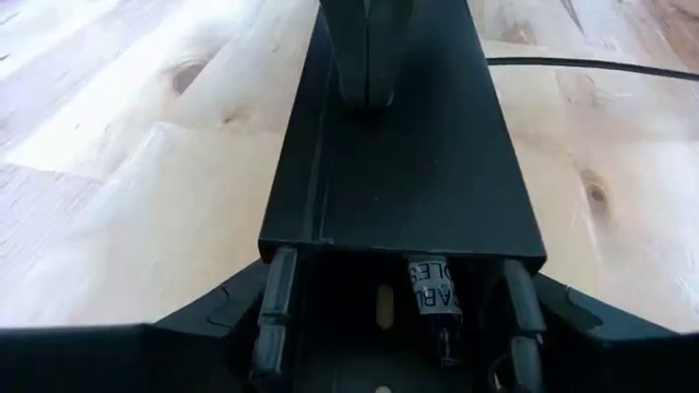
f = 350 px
Operator: Please tell me the depth of the surface at (x=342, y=236) as seen from the camera. In cm, please. Tell me briefly.
Robot: Roughly 7.8 cm from the viewpoint.
Operator: From the camera's point of view, is the surface at (x=431, y=322) more than 3.5 cm away?
Robot: yes
Operator: how far away is the surface at (x=288, y=207) from the surface at (x=431, y=322)
In cm, please. Tell me briefly.
Robot: ~4.1 cm
Operator: What depth would a depth sensor at the camera report for the surface at (x=448, y=200) (cm)? Tell me briefly.
Robot: Roughly 8.3 cm from the viewpoint.
